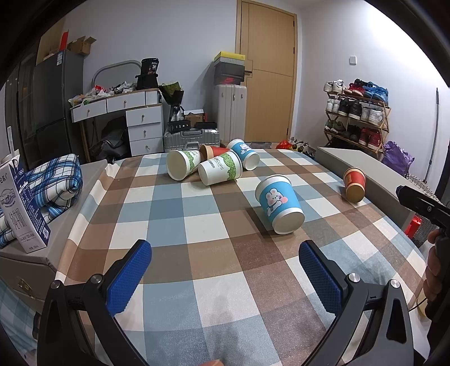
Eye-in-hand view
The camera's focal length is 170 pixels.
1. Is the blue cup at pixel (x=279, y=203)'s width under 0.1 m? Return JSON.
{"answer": true}
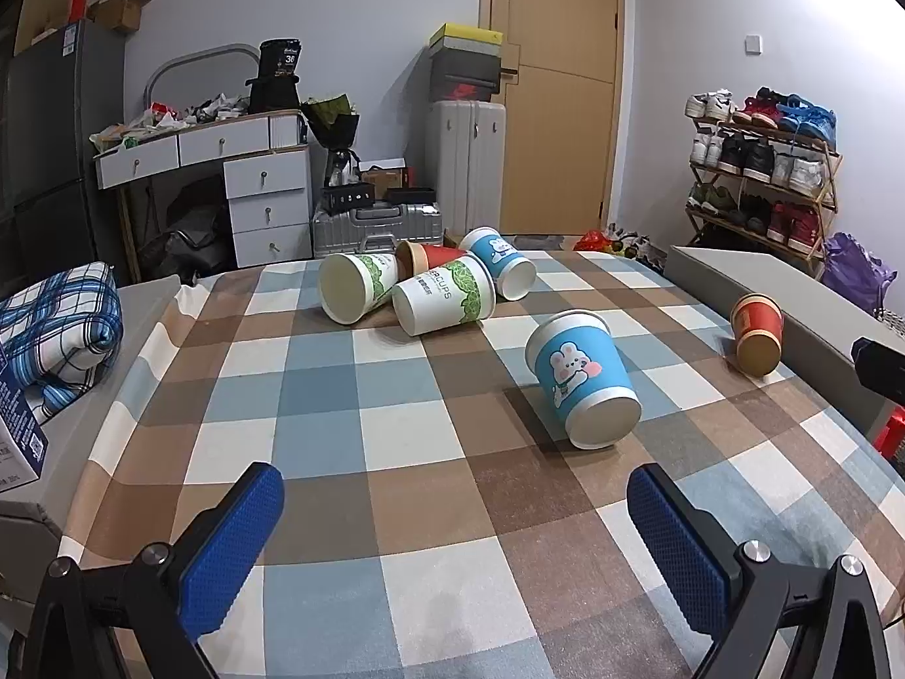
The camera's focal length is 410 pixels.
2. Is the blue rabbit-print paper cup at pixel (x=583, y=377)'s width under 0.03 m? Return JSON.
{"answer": false}
